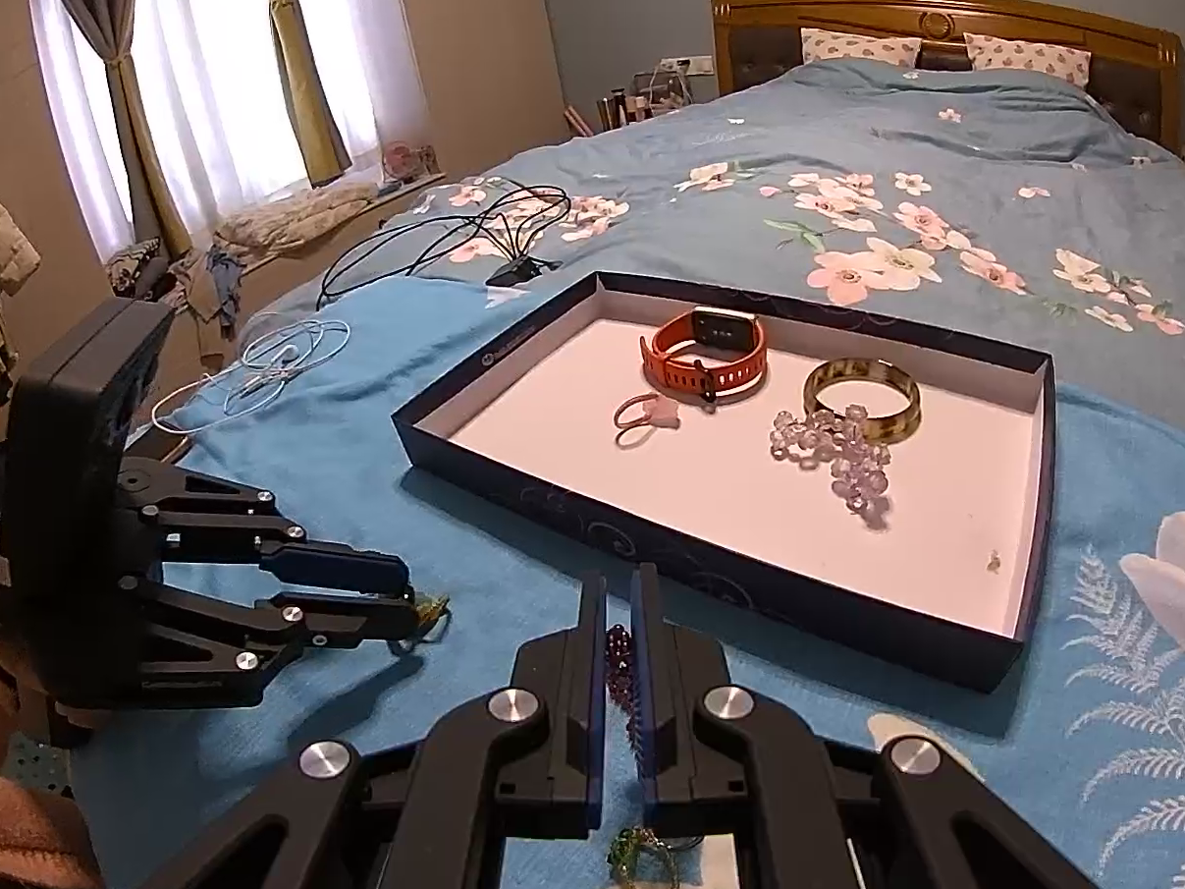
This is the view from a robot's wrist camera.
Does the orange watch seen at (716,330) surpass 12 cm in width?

no

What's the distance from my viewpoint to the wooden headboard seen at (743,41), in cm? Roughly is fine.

194 cm

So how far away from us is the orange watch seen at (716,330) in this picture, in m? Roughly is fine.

0.35 m

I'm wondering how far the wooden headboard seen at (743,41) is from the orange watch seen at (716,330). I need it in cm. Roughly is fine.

223 cm

